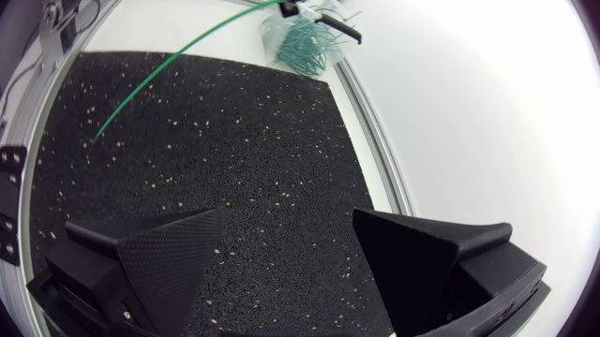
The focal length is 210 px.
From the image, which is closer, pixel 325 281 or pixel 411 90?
pixel 325 281

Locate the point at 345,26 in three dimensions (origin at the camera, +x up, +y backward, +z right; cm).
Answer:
(24.8, -33.9, 10.2)

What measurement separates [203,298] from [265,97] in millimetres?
340

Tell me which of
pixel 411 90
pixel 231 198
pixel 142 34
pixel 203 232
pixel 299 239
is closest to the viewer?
pixel 203 232

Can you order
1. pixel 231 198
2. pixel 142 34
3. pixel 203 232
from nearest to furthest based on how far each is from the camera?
pixel 203 232 < pixel 231 198 < pixel 142 34

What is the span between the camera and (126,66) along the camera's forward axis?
261 mm

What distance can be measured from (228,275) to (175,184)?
0.428ft

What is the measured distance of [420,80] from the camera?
1.361 feet

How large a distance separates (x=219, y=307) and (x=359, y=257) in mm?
239

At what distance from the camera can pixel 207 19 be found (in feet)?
1.431

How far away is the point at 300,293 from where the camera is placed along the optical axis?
251mm

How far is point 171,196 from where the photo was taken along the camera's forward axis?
0.758 feet

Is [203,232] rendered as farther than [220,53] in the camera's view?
No

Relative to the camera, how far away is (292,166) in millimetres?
345

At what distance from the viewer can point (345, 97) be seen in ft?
1.821

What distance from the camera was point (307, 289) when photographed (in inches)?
10.16

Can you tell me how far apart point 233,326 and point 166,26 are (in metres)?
0.574

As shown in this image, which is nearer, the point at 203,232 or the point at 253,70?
the point at 203,232

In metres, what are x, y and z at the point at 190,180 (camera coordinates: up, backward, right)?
(-0.029, -0.254, -0.130)

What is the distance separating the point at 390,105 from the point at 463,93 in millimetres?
204

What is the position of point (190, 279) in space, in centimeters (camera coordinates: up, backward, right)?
(-4.8, -6.7, -3.9)

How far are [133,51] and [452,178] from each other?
2.243 feet

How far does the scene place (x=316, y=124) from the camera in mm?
420
